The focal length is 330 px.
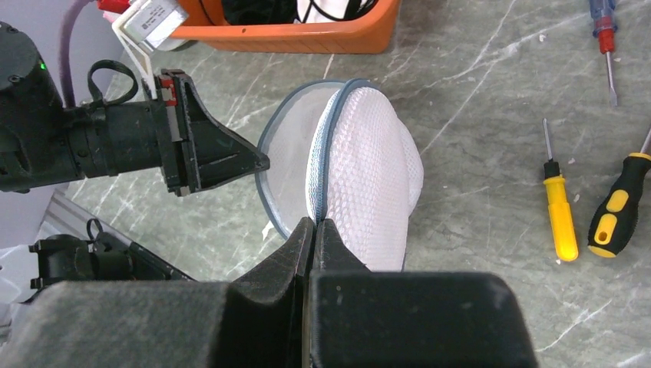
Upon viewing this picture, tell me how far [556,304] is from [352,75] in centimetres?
36.4

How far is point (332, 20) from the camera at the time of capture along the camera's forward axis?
45.1 centimetres

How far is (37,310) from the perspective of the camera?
0.104 feet

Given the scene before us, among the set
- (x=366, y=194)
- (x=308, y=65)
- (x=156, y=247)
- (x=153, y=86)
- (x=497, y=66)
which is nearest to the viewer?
(x=366, y=194)

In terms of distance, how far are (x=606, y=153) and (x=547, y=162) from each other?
0.056 m

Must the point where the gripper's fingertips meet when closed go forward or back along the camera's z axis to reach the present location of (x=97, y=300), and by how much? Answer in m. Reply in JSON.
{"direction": "back", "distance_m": 0.117}

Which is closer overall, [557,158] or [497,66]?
[557,158]

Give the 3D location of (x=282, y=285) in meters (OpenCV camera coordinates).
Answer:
(-0.011, 0.022, 0.072)

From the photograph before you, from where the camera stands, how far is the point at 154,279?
21.20 inches

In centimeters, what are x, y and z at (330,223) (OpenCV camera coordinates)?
(0.0, 1.6, 13.1)

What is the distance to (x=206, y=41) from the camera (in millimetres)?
506

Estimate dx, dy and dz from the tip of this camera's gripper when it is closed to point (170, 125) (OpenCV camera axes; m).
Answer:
(-0.121, -0.064, 0.112)

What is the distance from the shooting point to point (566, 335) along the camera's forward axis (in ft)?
1.049

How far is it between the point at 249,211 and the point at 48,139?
29.1 cm

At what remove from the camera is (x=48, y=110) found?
209 millimetres

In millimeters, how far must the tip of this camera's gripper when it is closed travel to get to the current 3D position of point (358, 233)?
30

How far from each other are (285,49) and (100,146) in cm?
32.2

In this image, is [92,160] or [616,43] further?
[616,43]

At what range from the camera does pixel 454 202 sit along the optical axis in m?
0.384

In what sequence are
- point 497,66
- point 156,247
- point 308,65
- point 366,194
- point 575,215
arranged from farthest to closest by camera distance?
point 156,247 → point 308,65 → point 497,66 → point 575,215 → point 366,194

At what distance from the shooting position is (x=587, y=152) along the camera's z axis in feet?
1.119

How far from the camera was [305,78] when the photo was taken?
1.649 feet

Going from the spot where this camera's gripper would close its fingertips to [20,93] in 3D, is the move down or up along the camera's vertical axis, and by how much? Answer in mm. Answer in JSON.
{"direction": "up", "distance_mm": 68}

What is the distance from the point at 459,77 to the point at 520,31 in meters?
0.085

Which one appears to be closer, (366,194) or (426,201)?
(366,194)

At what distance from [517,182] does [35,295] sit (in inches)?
23.79

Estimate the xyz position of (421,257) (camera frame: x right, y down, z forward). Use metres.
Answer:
(0.104, 0.088, 0.386)
